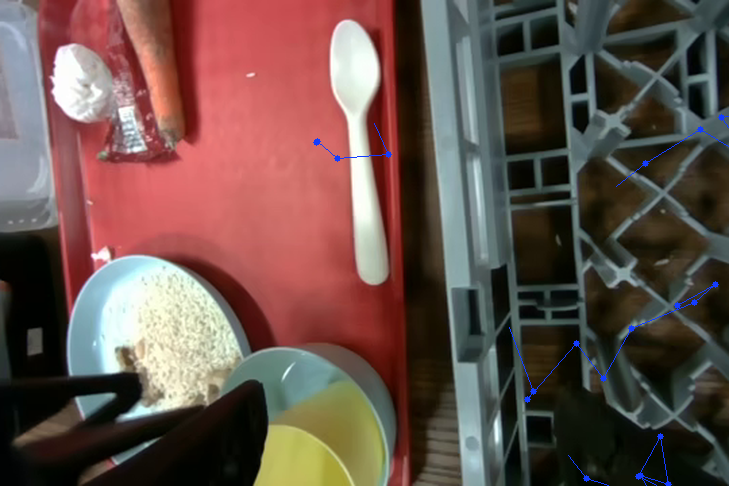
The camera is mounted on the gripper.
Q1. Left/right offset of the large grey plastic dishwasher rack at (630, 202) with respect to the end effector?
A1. 115 millimetres to the right

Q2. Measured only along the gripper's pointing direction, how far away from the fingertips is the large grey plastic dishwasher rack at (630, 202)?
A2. 145 millimetres

